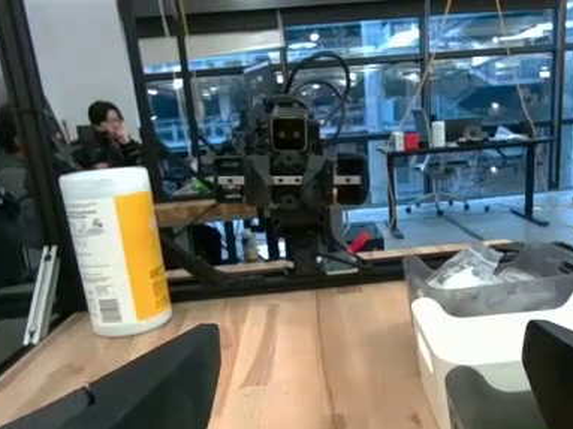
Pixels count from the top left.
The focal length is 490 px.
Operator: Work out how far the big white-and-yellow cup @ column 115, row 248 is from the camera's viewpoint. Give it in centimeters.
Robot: 61.6
